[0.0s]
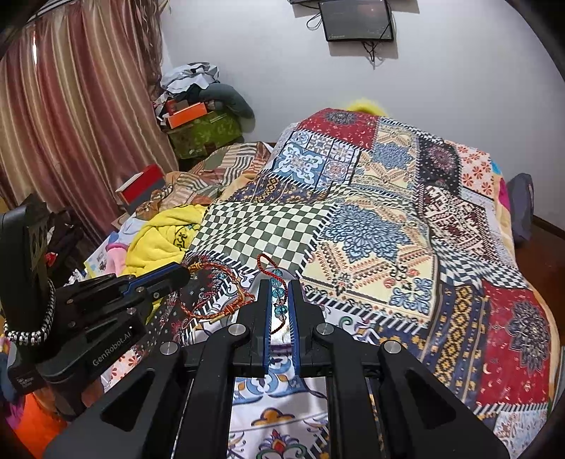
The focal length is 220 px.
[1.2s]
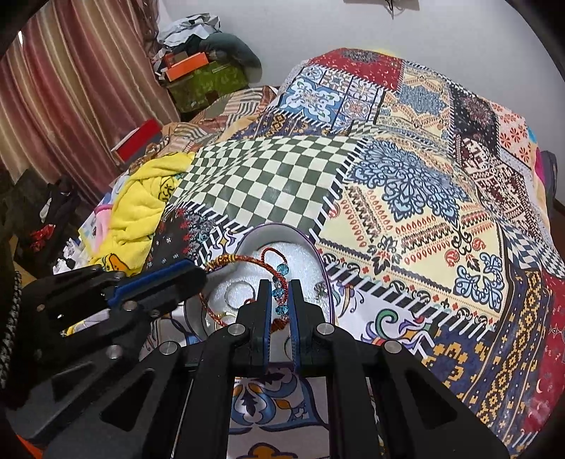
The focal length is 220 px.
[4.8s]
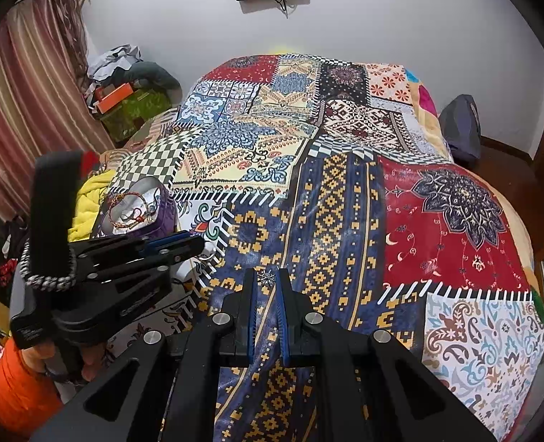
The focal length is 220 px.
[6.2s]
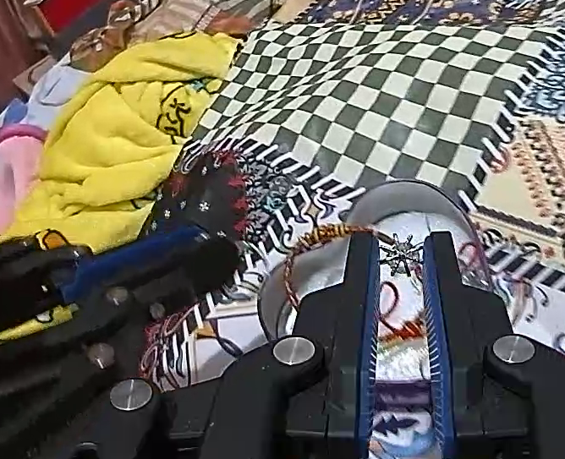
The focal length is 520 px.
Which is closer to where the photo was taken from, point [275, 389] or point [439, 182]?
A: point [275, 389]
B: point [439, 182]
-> A
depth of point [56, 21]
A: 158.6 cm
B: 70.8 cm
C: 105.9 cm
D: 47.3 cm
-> C
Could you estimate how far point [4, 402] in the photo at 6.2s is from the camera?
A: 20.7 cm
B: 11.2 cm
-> B
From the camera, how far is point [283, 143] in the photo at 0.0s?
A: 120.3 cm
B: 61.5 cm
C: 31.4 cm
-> B
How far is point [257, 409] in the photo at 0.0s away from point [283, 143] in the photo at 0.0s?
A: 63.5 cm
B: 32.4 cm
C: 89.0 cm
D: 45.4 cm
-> A
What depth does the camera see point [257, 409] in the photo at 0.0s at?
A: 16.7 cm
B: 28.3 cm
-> A
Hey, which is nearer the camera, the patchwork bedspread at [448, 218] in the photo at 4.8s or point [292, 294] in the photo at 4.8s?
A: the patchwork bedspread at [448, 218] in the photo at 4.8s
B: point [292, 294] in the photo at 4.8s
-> B
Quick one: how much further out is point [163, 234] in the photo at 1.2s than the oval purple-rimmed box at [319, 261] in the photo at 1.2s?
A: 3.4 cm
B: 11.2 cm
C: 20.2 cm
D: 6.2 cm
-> B
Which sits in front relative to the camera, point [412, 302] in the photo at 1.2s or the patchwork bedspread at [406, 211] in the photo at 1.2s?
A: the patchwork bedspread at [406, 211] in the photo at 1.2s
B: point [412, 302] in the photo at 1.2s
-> B
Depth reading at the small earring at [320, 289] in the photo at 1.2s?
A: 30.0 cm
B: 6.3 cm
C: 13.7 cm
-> C
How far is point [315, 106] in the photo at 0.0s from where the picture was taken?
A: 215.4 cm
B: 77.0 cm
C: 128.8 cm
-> C
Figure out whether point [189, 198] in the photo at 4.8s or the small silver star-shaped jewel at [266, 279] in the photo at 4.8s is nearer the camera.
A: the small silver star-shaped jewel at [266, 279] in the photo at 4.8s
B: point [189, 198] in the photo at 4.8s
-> A
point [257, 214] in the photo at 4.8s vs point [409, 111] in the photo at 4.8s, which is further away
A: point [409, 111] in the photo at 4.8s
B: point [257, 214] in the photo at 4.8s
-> A
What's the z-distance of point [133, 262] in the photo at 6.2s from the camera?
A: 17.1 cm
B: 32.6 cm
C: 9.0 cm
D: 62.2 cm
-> A
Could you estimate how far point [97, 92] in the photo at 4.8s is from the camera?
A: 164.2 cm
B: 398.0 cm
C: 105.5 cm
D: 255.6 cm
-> C
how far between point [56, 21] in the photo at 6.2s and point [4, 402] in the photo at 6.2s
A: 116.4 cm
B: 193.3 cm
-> A
